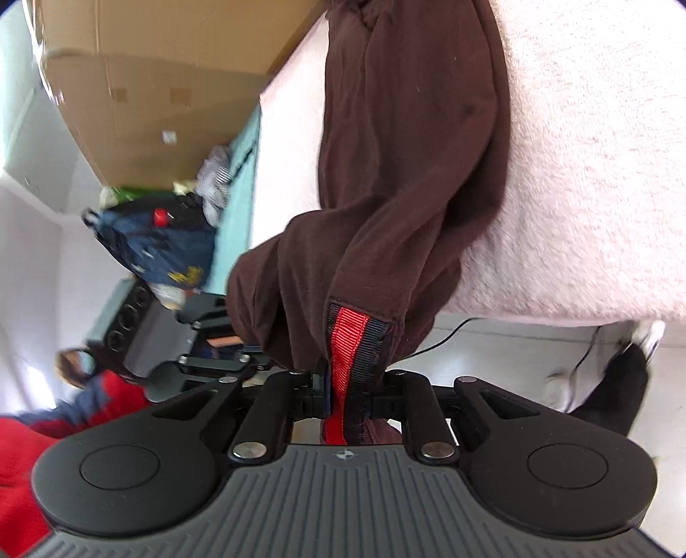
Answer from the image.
Determine the distance from pixel (166, 207) to pixel (160, 462).
[1] 93.7 centimetres [2] 188.9 centimetres
1
Determine the distance from pixel (338, 158) to pixel (472, 68).
[1] 14.6 centimetres [2] 27.9 centimetres
1
Determine the distance from pixel (269, 100) to pixel (537, 201).
[1] 38.2 centimetres [2] 26.5 centimetres [3] 79.4 centimetres [4] 55.1 centimetres
4
Along the viewing direction, how far away is pixel (166, 207)?
[1] 79.9 centimetres [2] 39.1 centimetres
1
